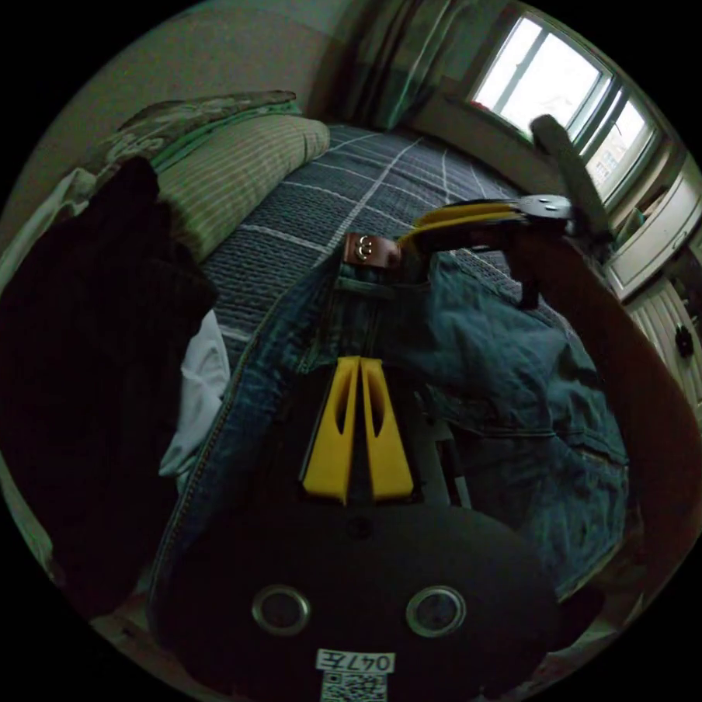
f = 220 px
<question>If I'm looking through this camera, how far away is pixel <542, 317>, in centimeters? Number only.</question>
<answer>34.6</answer>
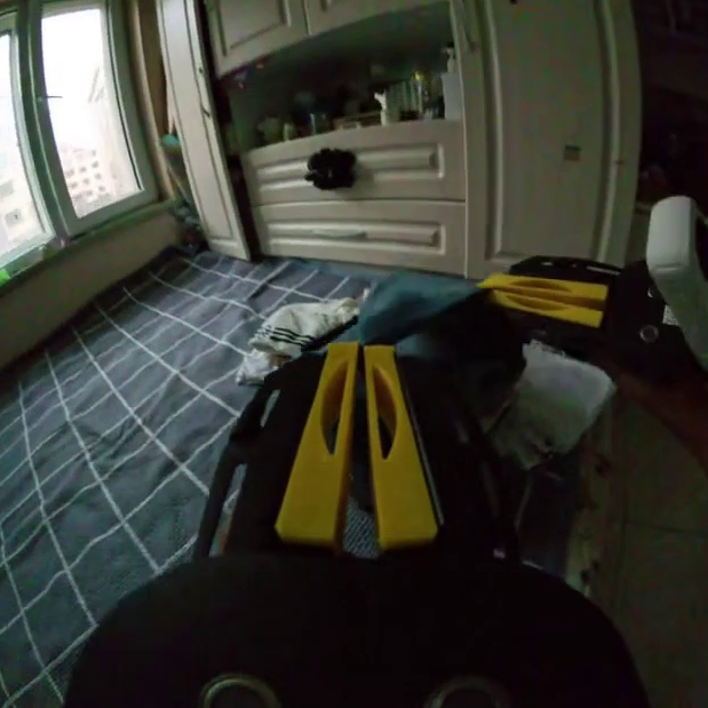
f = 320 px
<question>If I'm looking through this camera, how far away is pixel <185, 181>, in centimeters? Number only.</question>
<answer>152.6</answer>
